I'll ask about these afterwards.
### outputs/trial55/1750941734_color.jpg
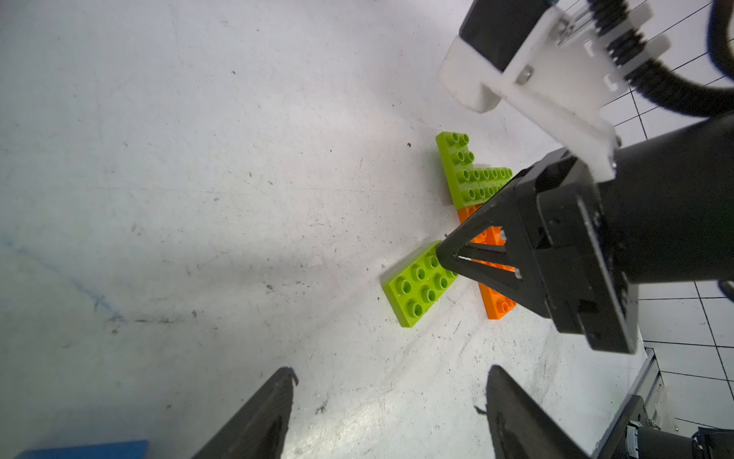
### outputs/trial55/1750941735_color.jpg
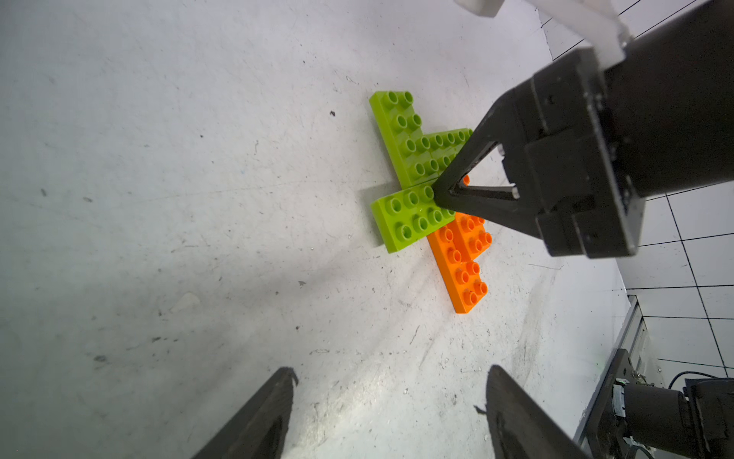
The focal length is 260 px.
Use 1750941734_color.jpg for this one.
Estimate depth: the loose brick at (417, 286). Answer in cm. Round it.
17 centimeters
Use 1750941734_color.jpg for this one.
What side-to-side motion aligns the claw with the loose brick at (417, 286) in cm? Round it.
Right 3 centimeters
